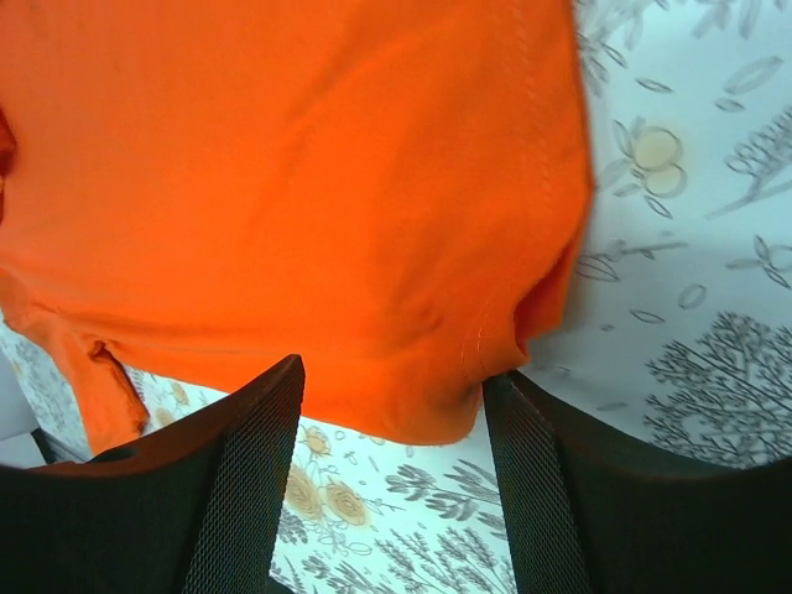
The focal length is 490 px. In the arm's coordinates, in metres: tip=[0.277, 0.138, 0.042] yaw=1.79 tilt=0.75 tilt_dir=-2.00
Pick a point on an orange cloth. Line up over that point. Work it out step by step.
Orange cloth: pixel (344, 185)
Spot straight below the gripper: (443, 328)
Offset right in the picture ≈ -0.041 m
Offset up in the picture ≈ 0.045 m
Picture right, in the arm's axes = (cos(yaw), sin(yaw)) = (cos(1.79), sin(1.79)) = (-0.217, 0.976)
Picture up, in the arm's axes = (-sin(yaw), cos(yaw)) = (-0.976, -0.217)
Move = offset right × picture right + offset up × picture up = -0.041 × (-0.217, 0.976) + 0.045 × (-0.976, -0.217) = (-0.035, -0.050) m
Goal = tip + move = (0.277, 0.138) + (-0.035, -0.050) = (0.242, 0.088) m
Length of the move = √((-0.035)² + (-0.050)²) = 0.061 m
Lined up to begin with (within 0.02 m)? 0.061 ≥ 0.02, so no
